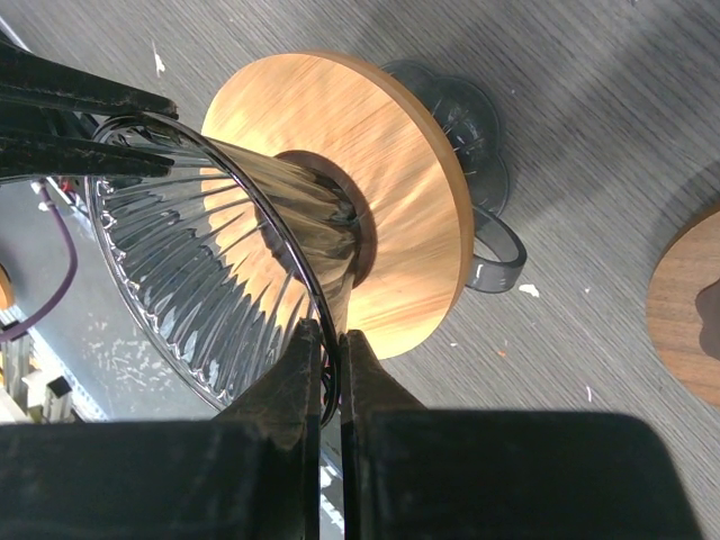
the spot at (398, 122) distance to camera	0.145 metres
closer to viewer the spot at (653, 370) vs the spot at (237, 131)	the spot at (237, 131)
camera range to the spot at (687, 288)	0.185 metres
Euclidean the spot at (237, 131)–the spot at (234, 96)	0.013 metres
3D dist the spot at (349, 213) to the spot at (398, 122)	0.035 metres
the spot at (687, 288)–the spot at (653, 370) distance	0.066 metres
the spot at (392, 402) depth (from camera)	0.086 metres
